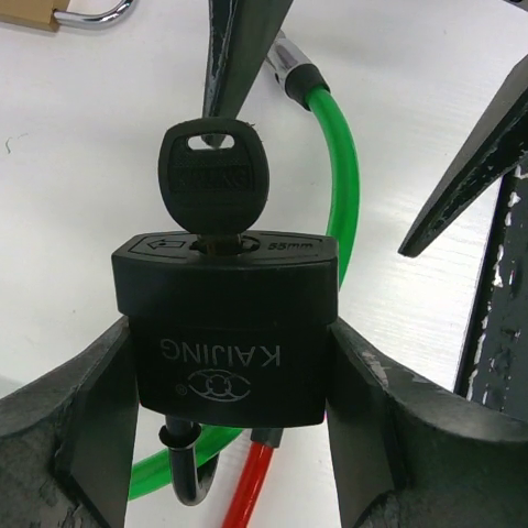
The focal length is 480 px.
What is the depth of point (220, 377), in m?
0.119
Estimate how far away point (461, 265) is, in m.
0.274
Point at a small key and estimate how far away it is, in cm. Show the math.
Location: (211, 178)
Endpoints: (213, 118), (213, 254)
Apparent size = 254 - 118 = 136 px
True size: about 3.2 cm
Distance from the camera = focal length * true size / apparent size = 480 * 3.2 / 136 = 11.3 cm
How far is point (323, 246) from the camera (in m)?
0.116
